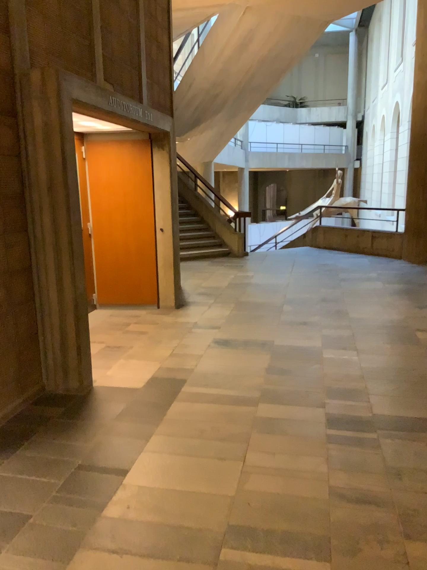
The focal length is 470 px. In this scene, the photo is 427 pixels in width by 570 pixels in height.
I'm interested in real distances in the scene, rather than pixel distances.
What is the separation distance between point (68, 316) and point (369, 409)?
2.18 metres

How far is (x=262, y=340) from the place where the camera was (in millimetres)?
4484

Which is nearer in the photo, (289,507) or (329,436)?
(289,507)

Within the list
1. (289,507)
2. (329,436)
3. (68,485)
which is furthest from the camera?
(329,436)

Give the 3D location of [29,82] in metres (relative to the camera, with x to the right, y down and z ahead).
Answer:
(-1.18, -1.26, 3.05)

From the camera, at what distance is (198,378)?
3.70 meters

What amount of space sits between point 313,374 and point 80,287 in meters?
1.91

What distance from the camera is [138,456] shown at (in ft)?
8.77

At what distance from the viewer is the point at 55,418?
3.12m

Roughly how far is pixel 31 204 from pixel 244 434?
6.72 ft

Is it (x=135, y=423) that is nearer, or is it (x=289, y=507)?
(x=289, y=507)

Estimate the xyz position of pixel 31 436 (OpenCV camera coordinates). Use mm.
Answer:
(-1107, 961, 2896)

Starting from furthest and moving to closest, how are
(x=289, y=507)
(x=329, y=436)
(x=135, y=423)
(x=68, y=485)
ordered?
(x=135, y=423)
(x=329, y=436)
(x=68, y=485)
(x=289, y=507)

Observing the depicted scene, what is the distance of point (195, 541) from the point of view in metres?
2.04

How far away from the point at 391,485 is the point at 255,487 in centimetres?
68

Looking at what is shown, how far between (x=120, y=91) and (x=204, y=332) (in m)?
2.59

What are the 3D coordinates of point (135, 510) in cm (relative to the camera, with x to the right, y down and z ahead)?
(-36, 109, 224)

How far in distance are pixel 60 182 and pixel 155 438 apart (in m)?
1.80

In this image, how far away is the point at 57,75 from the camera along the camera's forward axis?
319 centimetres

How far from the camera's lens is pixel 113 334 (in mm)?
4820

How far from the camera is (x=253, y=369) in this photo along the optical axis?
384 centimetres

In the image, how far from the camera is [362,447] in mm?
2699

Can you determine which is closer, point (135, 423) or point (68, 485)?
point (68, 485)
